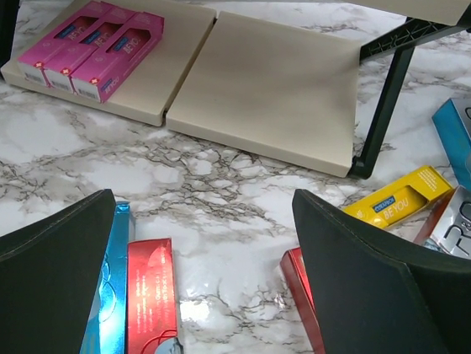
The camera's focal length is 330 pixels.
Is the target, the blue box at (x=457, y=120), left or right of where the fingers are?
Right

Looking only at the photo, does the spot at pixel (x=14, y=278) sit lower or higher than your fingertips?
Lower

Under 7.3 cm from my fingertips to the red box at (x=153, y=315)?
No

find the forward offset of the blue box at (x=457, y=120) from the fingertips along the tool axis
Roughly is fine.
Approximately 22 cm

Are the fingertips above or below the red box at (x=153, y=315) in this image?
Above

